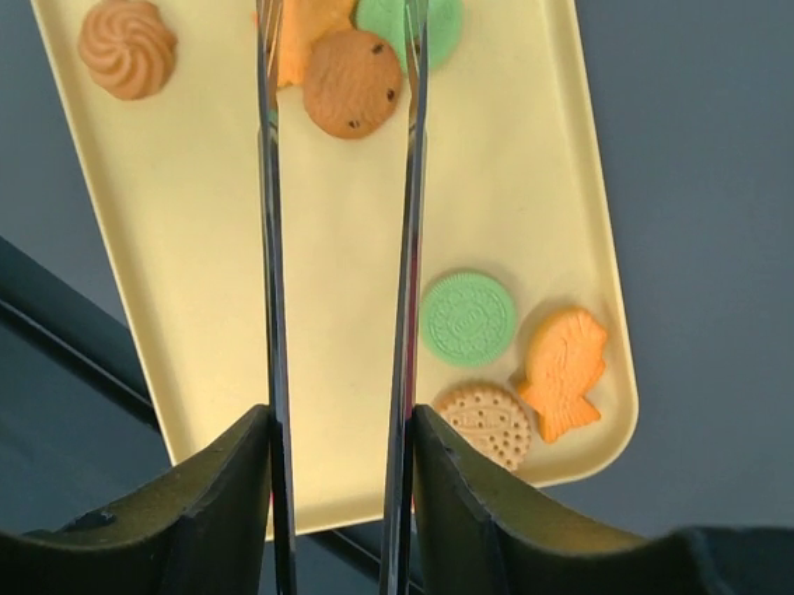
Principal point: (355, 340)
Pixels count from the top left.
### What is the position of the green round cookie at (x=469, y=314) relative to the gripper's fingertip point, as x, y, z in centimeters with camera axes x right, y down, z forward?
(5.6, -3.2, 10.1)

